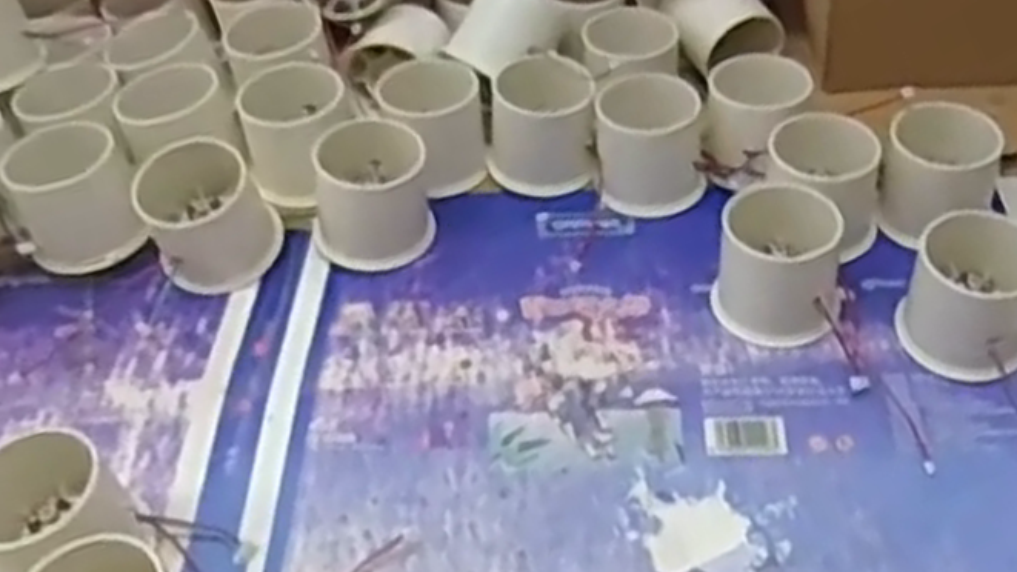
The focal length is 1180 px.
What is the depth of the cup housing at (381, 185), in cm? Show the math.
Edge pixels: (373, 117), (373, 272)
Actual size ≈ 7.4 cm
Size in pixels = 272 - 117 = 155 px
Distance = focal length * actual size / size in pixels = 1180 * 7.4 / 155 = 56.3 cm
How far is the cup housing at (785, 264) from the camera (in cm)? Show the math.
Edge pixels: (777, 182), (777, 348)
Actual size ≈ 7.3 cm
Size in pixels = 348 - 182 = 166 px
Distance = focal length * actual size / size in pixels = 1180 * 7.3 / 166 = 51.9 cm
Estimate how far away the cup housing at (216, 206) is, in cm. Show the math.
Edge pixels: (169, 144), (242, 288)
Actual size ≈ 7.6 cm
Size in pixels = sqrt((242 - 169)^2 + (288 - 144)^2) = 161 px
Distance = focal length * actual size / size in pixels = 1180 * 7.6 / 161 = 55.7 cm
